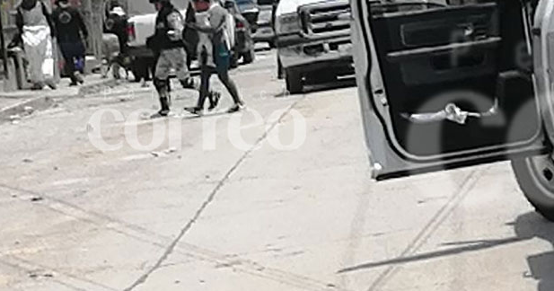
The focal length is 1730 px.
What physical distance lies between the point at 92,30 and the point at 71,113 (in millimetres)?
23900

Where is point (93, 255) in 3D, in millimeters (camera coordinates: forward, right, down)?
(11422, -1214, 730)

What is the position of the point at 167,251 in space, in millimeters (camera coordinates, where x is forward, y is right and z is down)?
(11234, -713, 693)

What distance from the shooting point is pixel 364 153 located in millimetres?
15259

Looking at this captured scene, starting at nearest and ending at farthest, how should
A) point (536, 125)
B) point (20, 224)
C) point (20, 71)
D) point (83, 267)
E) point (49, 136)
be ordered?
point (536, 125)
point (83, 267)
point (20, 224)
point (49, 136)
point (20, 71)

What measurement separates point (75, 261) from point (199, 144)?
7.05m

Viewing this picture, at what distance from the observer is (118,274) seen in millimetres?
10551

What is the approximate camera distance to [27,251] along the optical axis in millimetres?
11891

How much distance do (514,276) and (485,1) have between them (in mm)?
1944

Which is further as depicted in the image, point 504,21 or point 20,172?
point 20,172

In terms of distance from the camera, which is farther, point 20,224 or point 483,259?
point 20,224

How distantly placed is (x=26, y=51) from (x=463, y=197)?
21021 mm

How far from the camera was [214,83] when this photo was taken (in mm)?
29079

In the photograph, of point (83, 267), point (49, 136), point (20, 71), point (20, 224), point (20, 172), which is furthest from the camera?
point (20, 71)

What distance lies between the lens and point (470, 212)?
1149 centimetres

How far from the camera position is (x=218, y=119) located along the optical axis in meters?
21.4

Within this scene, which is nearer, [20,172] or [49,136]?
[20,172]

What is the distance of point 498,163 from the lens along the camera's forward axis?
13.7 meters

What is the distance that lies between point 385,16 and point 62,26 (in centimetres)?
2578

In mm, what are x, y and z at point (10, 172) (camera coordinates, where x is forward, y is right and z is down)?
(17478, -2713, 280)

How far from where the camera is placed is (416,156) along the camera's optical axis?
946 cm

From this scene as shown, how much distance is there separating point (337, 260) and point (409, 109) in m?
1.16

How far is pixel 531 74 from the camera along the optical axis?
935 centimetres
